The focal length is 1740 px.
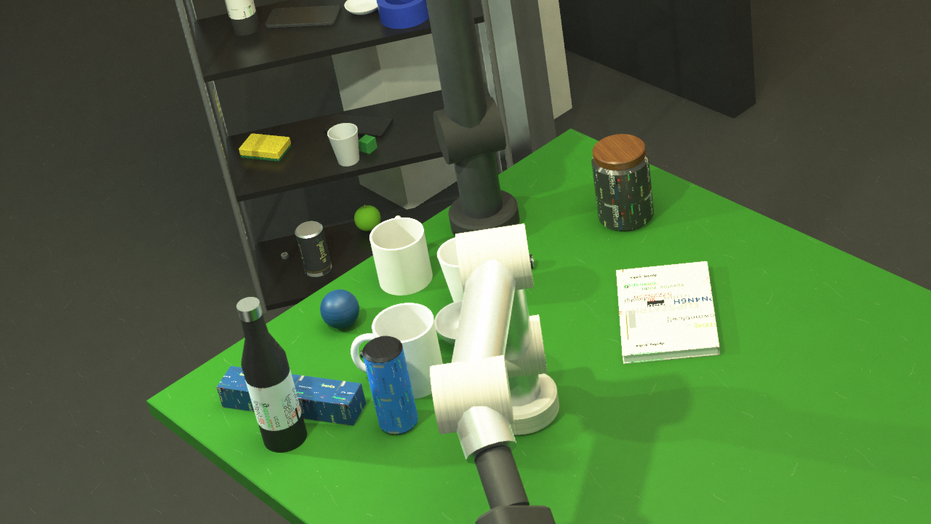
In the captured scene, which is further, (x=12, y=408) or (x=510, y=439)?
(x=12, y=408)

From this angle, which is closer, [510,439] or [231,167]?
[510,439]

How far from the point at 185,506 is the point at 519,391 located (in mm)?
1476

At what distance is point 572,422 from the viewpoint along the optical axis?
228.4 centimetres

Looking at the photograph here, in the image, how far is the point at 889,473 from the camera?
212.8cm

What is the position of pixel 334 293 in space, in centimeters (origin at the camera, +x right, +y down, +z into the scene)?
(-18.7, 4.5, 248.9)

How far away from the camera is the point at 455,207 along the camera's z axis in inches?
104.59

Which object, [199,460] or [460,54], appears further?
[199,460]

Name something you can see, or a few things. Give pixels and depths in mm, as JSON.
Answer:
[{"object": "jar", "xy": [622, 183], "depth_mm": 2543}]

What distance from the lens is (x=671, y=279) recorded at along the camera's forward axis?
2471 millimetres

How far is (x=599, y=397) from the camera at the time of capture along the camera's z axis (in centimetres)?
231.6

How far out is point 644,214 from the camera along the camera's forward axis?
8.490 feet

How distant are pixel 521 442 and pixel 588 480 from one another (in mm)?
118

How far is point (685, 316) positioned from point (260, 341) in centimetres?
59.4

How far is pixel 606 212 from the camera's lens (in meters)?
2.588

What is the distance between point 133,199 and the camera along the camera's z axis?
4.499 m

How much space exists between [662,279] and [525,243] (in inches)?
19.99

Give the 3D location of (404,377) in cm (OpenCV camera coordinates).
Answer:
(-8.0, 15.0, 226.6)
